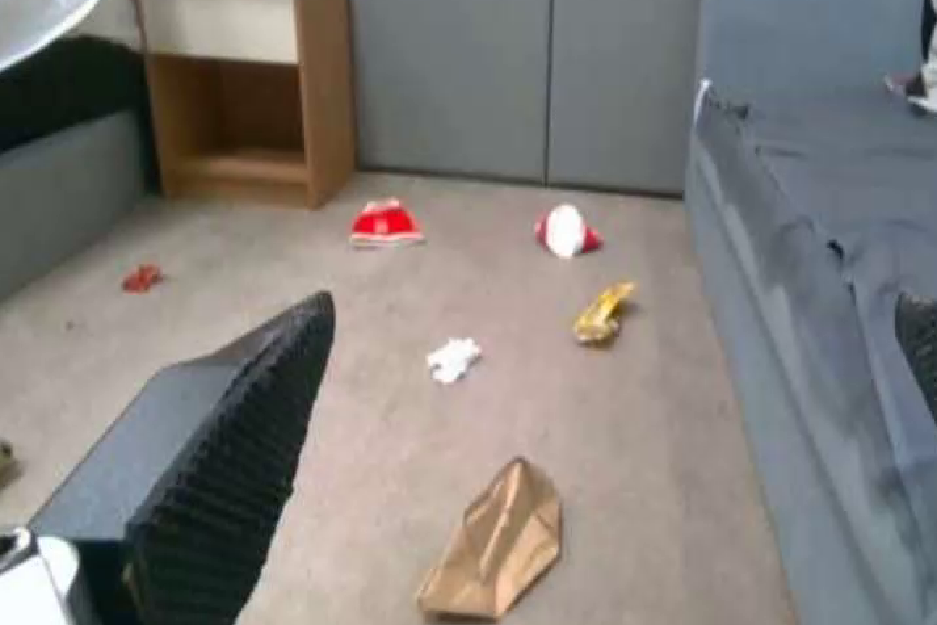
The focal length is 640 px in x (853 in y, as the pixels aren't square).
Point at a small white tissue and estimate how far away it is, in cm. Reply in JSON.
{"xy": [449, 363], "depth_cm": 105.3}
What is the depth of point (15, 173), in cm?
112.7
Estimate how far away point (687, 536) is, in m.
0.774
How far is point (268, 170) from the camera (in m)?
1.634
